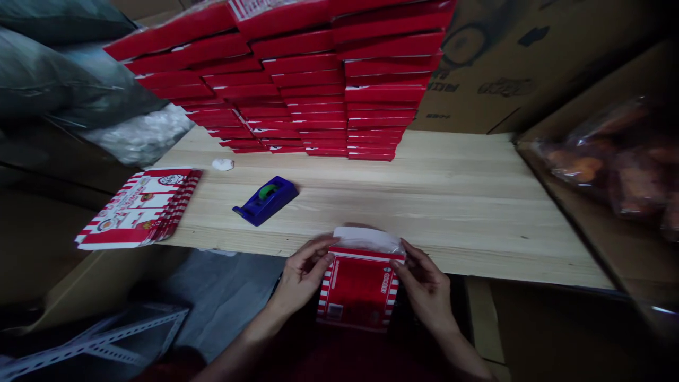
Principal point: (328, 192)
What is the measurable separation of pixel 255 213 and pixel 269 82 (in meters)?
0.34

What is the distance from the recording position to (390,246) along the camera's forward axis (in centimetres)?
29.3

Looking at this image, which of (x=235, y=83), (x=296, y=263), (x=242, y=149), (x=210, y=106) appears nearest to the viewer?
(x=296, y=263)

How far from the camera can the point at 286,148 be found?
54.1 cm

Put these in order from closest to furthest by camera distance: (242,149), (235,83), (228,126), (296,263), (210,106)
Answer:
(296,263) → (235,83) → (210,106) → (228,126) → (242,149)

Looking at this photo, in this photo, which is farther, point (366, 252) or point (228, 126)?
point (228, 126)

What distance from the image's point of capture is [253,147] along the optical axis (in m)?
0.54

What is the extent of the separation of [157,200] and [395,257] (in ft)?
1.81

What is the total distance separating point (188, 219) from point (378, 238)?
1.541ft

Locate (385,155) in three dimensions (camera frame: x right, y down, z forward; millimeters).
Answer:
(161, -136, 470)

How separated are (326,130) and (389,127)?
15.0 centimetres

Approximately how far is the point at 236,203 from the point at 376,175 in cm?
40.4

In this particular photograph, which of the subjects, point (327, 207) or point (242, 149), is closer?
point (327, 207)

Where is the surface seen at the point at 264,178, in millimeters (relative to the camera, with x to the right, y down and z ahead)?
(-190, -55, 507)

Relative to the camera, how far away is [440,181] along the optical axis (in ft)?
1.51

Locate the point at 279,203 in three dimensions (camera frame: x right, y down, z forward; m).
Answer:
(-0.118, 0.038, 0.408)

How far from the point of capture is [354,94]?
289mm

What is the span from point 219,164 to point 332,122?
0.38 metres

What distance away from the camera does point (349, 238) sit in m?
0.30

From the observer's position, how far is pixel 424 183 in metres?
0.46

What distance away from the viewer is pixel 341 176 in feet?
1.60

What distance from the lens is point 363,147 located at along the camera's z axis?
45.0cm

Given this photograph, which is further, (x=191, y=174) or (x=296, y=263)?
(x=191, y=174)
